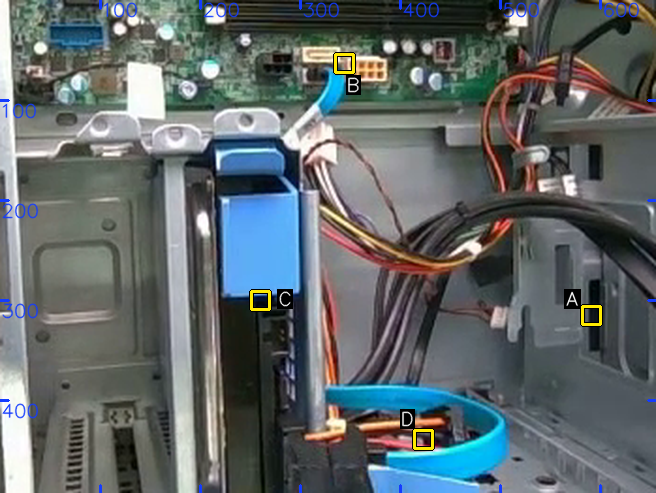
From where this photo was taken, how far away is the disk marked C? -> roughly 203 mm
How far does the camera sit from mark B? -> roughly 343 mm
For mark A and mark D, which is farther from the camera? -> mark A
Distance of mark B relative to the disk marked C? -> roughly 173 mm
